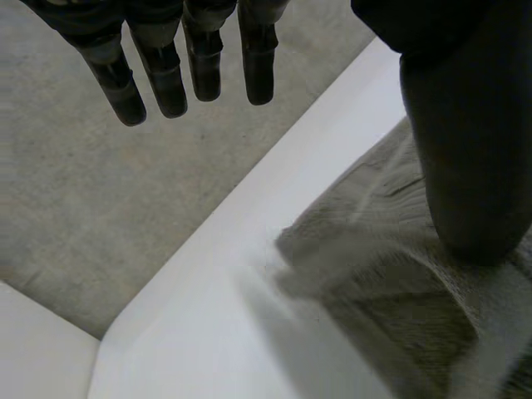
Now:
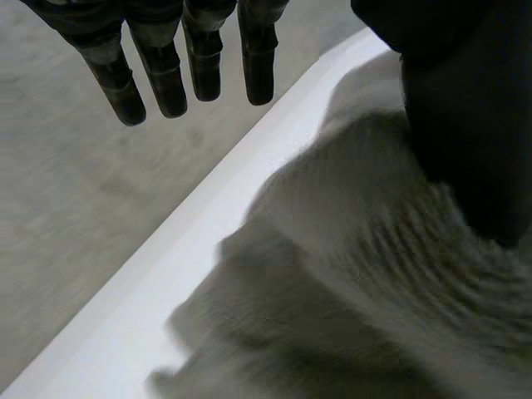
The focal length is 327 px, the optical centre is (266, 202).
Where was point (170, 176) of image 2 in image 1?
[343, 33]
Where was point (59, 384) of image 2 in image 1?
[285, 186]
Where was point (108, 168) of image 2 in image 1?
[289, 19]
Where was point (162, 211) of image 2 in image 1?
[334, 69]
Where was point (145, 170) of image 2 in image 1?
[321, 24]
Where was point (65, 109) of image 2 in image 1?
out of view
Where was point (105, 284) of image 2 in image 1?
[286, 133]
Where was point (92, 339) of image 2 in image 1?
[304, 157]
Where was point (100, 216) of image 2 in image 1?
[281, 67]
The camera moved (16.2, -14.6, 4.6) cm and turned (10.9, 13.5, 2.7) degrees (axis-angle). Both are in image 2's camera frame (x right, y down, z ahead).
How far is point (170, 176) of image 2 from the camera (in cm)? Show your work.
In image 1: (343, 33)
Lens distortion: small
With the camera's turn undone = (343, 33) rotated by (-10.9, -13.5, -2.7) degrees = (256, 107)
Shift in x = 256 - 170 = 86 px
Pixels from centre = 256 - 266 = -10 px
Depth = (focal length · move right - pixels from centre · move ahead) / shift = (327 · 16.2 - (-10) · 4.6) / 86 = (5297.4 - (-46)) / 86 = 5343.4 / 86 = 62.1 cm
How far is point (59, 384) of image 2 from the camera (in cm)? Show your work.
In image 1: (285, 186)
Lens distortion: small
With the camera's turn undone = (285, 186) rotated by (-10.9, -13.5, -2.7) degrees = (208, 250)
Shift in x = 208 - 59 = 149 px
Pixels from centre = 208 - 266 = -58 px
Depth = (focal length · move right - pixels from centre · move ahead) / shift = (327 · 16.2 - (-58) · 4.6) / 149 = (5297.4 - (-266.8)) / 149 = 5564.2 / 149 = 37.3 cm
